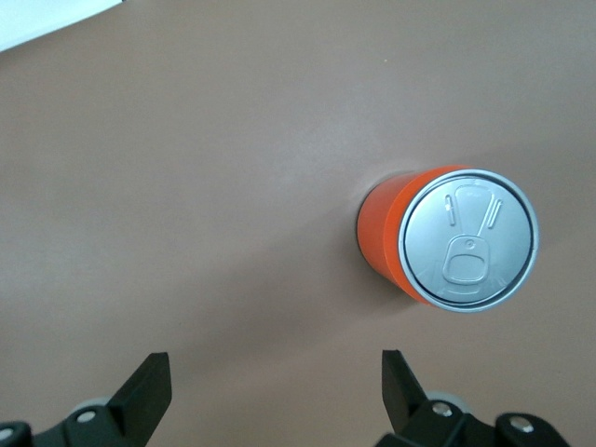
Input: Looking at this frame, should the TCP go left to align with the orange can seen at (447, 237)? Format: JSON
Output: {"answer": false}
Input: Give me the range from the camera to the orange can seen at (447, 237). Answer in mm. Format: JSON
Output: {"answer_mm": 412}
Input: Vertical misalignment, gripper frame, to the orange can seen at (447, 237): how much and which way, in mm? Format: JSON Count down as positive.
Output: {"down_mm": -16}
